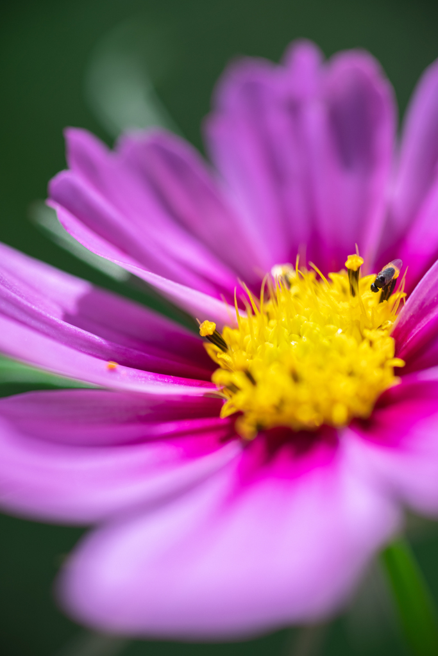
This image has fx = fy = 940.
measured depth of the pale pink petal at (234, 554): 5.8 cm
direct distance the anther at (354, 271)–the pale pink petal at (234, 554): 3.3 cm
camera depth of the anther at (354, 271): 8.3 cm
